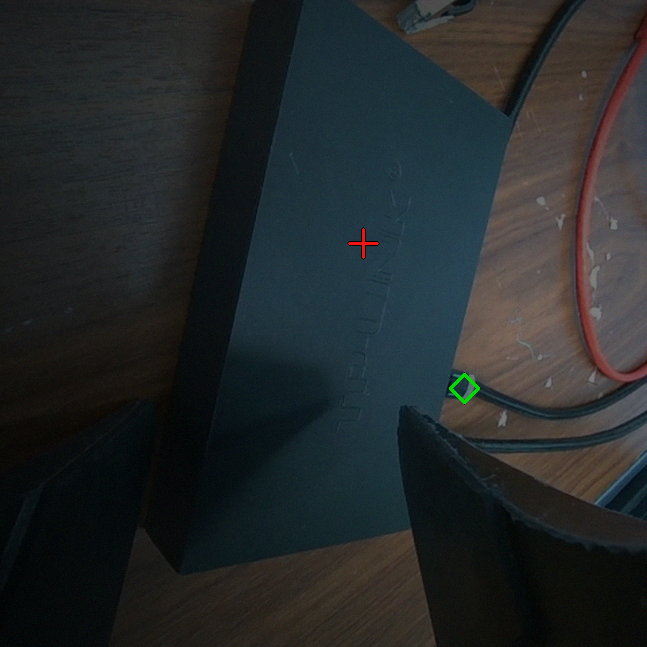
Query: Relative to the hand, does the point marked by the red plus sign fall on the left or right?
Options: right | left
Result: right
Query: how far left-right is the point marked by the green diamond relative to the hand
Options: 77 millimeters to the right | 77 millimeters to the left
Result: 77 millimeters to the right
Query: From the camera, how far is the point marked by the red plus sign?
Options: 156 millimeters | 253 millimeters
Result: 156 millimeters
